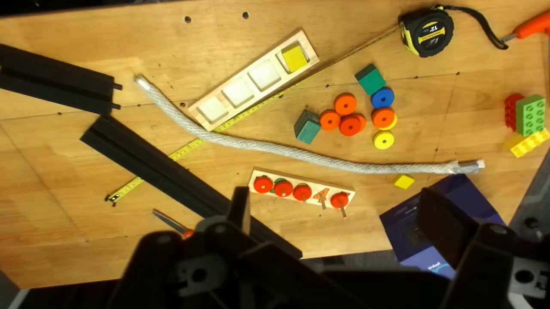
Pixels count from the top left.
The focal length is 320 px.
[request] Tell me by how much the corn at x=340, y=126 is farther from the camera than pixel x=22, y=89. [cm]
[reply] Corn not visible
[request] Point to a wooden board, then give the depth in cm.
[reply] x=251, y=84, 48.9 cm
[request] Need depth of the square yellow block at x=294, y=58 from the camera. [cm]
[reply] 46.5
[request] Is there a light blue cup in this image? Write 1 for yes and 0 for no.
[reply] 0
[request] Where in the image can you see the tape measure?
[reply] x=428, y=32
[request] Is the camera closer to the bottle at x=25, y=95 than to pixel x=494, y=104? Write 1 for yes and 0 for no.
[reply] No bottle in view
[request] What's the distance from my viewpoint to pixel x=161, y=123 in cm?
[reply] 53.4
